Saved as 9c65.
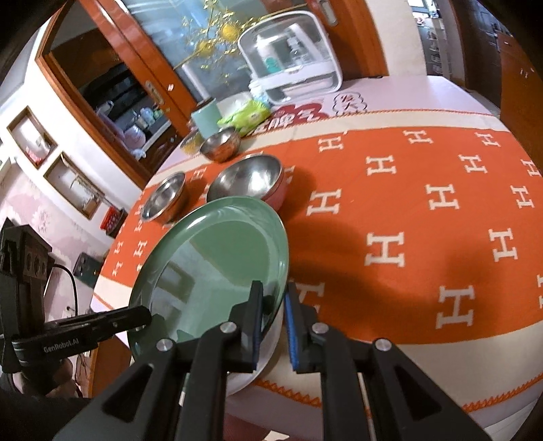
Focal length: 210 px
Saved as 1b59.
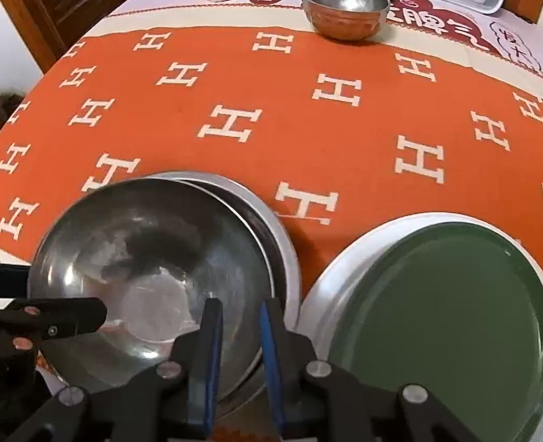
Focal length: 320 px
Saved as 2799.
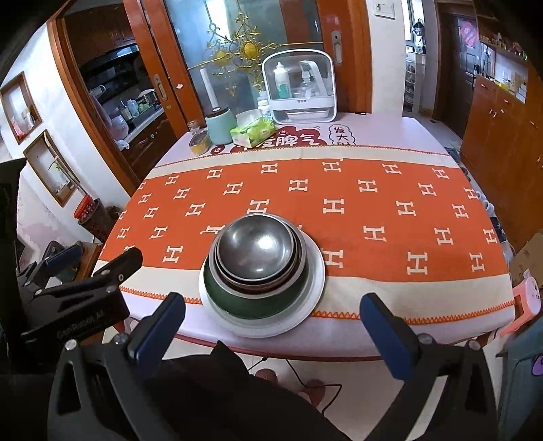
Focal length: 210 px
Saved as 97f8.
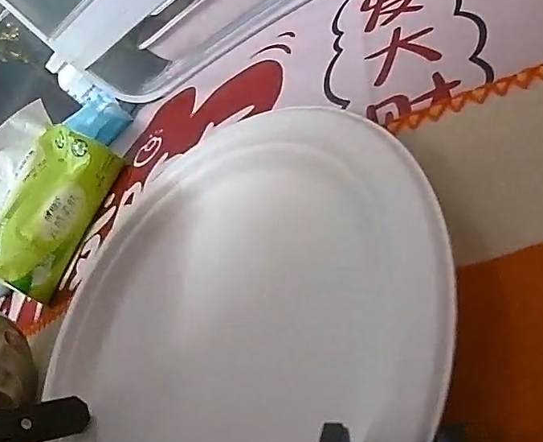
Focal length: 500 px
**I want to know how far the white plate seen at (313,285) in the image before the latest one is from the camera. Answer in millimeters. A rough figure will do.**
325 millimetres.

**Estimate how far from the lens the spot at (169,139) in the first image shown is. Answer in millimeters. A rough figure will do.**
1558 millimetres.

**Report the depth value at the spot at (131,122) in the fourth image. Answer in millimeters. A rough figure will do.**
447 millimetres.

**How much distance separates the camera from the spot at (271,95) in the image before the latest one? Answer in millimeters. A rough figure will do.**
650 millimetres.

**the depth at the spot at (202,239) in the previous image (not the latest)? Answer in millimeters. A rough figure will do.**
454 millimetres.

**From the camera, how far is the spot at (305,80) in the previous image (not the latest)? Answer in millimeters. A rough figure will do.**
608 millimetres.

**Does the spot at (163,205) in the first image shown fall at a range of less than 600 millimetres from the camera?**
Yes.

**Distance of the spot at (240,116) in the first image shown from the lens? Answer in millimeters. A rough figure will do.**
508 millimetres.

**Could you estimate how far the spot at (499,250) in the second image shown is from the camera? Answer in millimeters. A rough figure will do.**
170 millimetres.

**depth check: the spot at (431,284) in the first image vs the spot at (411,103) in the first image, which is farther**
The spot at (411,103) in the first image.

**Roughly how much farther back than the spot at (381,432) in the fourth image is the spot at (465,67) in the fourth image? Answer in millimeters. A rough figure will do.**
86 millimetres.

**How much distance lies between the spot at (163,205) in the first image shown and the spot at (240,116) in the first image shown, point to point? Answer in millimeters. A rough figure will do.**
319 millimetres.

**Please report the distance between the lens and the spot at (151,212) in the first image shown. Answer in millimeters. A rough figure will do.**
459 millimetres.

